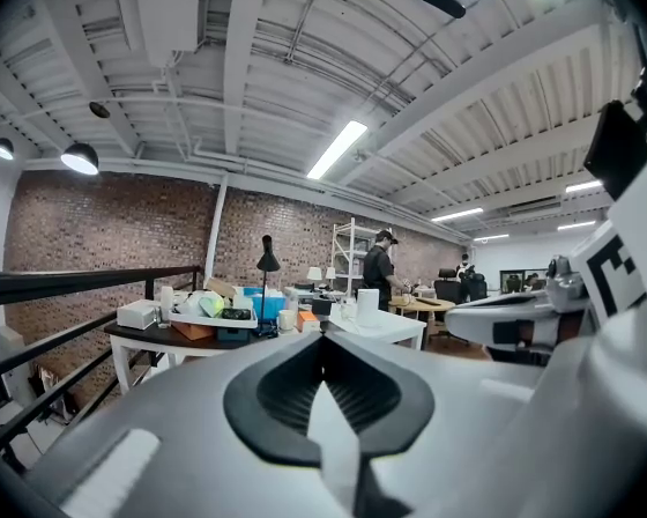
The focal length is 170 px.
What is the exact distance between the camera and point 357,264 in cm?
305.2

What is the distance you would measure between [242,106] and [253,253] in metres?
2.147

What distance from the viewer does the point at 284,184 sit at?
9.906ft

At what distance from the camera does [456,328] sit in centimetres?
13.9

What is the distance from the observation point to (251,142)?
7.608 ft

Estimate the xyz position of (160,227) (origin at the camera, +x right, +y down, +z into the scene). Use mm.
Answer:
(-2577, -462, 2112)

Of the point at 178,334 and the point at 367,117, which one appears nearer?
the point at 178,334

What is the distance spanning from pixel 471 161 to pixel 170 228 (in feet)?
16.418

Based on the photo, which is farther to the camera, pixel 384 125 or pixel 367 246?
pixel 367 246

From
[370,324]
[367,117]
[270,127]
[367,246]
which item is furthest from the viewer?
[367,246]

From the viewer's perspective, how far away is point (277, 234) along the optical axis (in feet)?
9.735

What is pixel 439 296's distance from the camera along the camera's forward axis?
268.2 cm

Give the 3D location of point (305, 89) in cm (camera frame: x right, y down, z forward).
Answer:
(-18.3, -183.7, 141.2)

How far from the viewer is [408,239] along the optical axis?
437.6 centimetres

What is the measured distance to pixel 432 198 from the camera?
12.240 ft

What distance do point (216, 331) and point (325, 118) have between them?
2.469 metres

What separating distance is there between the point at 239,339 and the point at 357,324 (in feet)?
2.283

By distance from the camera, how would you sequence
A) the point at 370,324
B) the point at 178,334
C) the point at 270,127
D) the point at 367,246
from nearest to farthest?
the point at 178,334 < the point at 370,324 < the point at 270,127 < the point at 367,246

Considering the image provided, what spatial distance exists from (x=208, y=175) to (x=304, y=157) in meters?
1.678

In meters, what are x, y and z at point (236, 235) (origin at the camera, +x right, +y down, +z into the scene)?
(-1.428, -0.377, 2.658)

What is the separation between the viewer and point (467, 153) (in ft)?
6.653

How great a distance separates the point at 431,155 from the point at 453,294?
2.304 m

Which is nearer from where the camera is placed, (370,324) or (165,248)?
(370,324)
